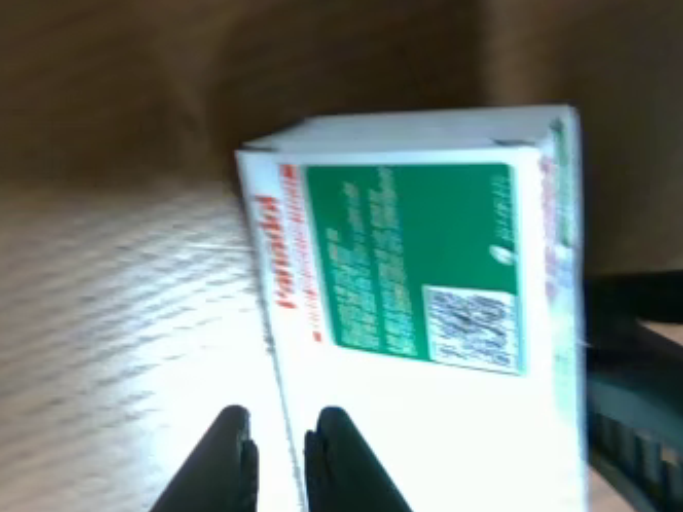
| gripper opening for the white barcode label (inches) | 0.6 |
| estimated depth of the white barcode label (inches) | 4.1 |
